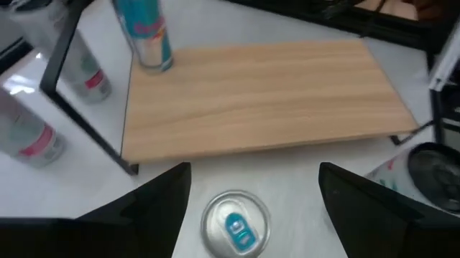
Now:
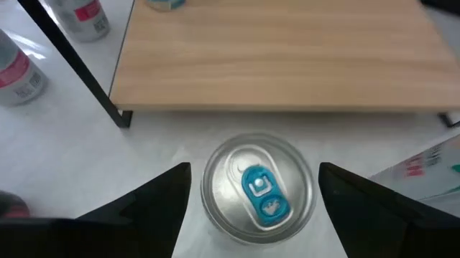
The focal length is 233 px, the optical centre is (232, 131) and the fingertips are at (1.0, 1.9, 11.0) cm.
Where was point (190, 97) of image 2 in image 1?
[186, 148]
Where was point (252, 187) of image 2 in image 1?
[231, 227]
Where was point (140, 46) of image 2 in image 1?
[141, 109]
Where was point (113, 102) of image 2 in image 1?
[125, 159]
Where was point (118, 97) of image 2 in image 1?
[129, 154]
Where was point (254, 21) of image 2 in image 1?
[231, 75]
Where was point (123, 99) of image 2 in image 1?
[133, 156]
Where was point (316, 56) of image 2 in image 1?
[285, 100]
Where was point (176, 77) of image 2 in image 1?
[173, 131]
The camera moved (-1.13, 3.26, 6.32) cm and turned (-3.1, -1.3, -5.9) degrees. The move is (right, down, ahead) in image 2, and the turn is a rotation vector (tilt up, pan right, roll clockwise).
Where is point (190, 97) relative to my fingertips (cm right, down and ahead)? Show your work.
In image 1: (186, 148)
Lens distortion: small
Without the rotation = (186, 148) rotated by (3.1, 1.3, 5.9) degrees = (191, 131)
Parallax in y = 131 - 97 = 34 px
Pixels from centre = 131 - 131 = 0 px
Depth = (focal length · move down - pixels from centre · move ahead) / parallax = (233 · 3.26 - 0 · 6.32) / 34 = (759.58 - 0) / 34 = 759.58 / 34 = 22.3 cm
Right of the camera = (x - centre x) · depth / focal length = (190 - 232) · 22.3 / 233 = -4.0 cm
Down from the camera = (y - centre y) · depth / focal length = (97 - 131) · 22.3 / 233 = -3.3 cm
From the fingertips = (right, down, depth) - fingertips = (-4.0, -3.3, 22.3) - (1.0, 1.9, 11.0) = (-5.0, -5.2, 11.3) cm
Between the fingers? no
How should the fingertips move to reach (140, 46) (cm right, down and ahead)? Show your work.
In image 1: (141, 109)
Lens distortion: small
Without the rotation = (141, 109) rotated by (3.1, 1.3, 5.9) degrees = (150, 87)
Parallax in y = 87 - 46 = 41 px
Pixels from centre = 87 - 131 = -44 px
Depth = (focal length · move down - pixels from centre · move ahead) / parallax = (233 · 3.26 - (-44) · 6.32) / 41 = (759.58 - (-278.08)) / 41 = 1037.66 / 41 = 25.3 cm
Right of the camera = (x - centre x) · depth / focal length = (140 - 232) · 25.3 / 233 = -10.0 cm
Down from the camera = (y - centre y) · depth / focal length = (46 - 131) · 25.3 / 233 = -9.2 cm
From the fingertips = (right, down, depth) - fingertips = (-10.0, -9.2, 25.3) - (1.0, 1.9, 11.0) = (-11.0, -11.1, 14.3) cm
Between the fingers? no
